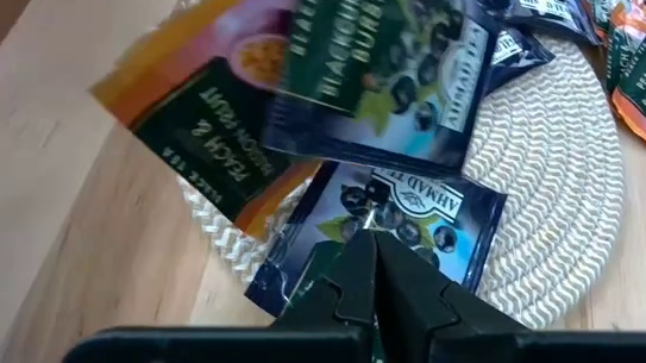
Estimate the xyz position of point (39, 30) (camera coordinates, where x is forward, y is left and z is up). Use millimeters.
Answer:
(139, 99, 53)

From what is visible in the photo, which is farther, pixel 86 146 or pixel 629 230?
pixel 629 230

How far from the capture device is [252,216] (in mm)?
114

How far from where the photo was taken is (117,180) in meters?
0.126

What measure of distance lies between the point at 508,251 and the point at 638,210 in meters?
0.080

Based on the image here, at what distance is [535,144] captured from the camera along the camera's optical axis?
159 mm

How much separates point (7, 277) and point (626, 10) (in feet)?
0.972

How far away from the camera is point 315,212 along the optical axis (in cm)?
12.2

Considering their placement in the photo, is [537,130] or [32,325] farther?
[537,130]

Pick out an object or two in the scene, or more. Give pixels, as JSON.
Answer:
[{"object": "blue sachet", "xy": [377, 221]}]

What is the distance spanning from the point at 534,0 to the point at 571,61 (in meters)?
0.035

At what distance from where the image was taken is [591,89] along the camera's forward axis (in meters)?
0.178

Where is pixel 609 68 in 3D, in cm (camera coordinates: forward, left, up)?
(18.5, -14.5, 5.7)

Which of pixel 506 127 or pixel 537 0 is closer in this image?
pixel 506 127

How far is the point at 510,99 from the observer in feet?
0.543

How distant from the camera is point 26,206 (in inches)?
4.64

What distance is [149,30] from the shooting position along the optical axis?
0.148 metres
